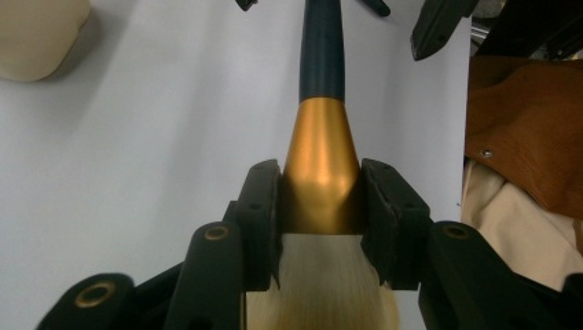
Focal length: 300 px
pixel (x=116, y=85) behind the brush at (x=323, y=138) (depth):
12.3cm
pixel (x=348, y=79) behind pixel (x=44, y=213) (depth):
6.1cm
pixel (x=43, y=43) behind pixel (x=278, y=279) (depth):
10.5cm
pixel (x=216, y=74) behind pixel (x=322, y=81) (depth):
13.1cm
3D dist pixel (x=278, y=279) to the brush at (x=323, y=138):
3.9cm
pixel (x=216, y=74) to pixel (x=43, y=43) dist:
10.4cm
